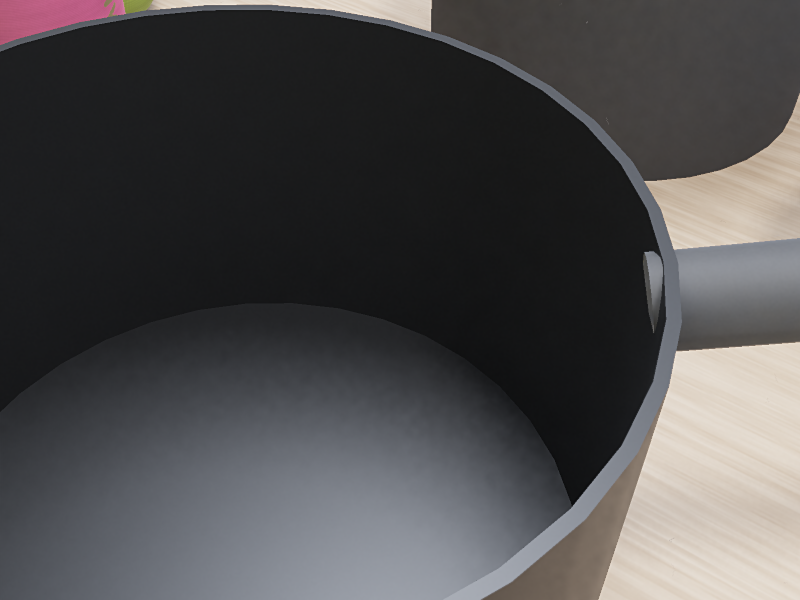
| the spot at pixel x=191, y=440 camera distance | 12.7 inches |
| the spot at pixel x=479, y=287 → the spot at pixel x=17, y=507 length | 5.9 inches |
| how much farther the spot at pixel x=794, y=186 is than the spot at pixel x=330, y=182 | 3.7 inches |
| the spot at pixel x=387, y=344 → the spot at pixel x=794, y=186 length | 7.4 inches |
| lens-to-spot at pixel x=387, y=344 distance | 13.8 inches |
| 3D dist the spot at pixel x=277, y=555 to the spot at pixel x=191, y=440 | 2.0 inches |
